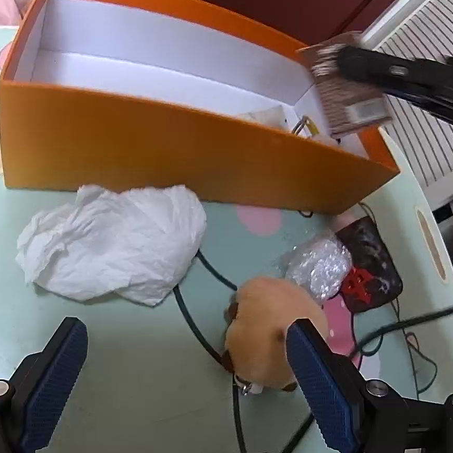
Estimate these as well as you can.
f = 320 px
<question>Do you think the white cloth at (130,244) is narrow enough for the gripper fingers if they open to 3 inches? (Y/N)</question>
<answer>Y</answer>
<question>If the orange box at (127,84) were slid to the white cloth at (130,244), which way would it move in the image, down or up?</question>
<answer>down</answer>
<question>quick depth q: does the orange box at (127,84) need to go farther from the cam or closer to the cam to get to the white cloth at (130,244)?</question>
<answer>closer</answer>
<question>what sideways direction should the white cloth at (130,244) move in to be centred in the image horizontally?</question>
<answer>right</answer>
<question>Which way does the orange box at (127,84) need to move, left or right, to be horizontally centred in the photo?</question>
<answer>right</answer>
